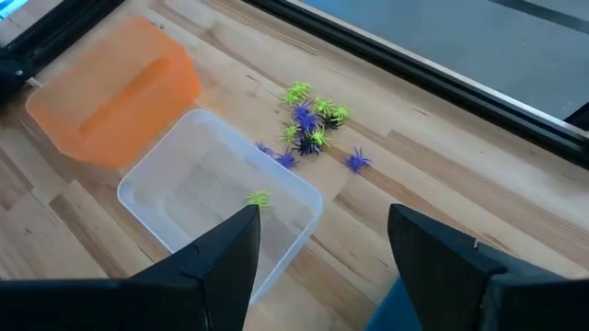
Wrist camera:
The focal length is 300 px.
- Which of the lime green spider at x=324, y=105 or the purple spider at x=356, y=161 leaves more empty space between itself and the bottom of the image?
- the lime green spider
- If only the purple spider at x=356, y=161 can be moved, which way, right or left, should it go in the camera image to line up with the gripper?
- left
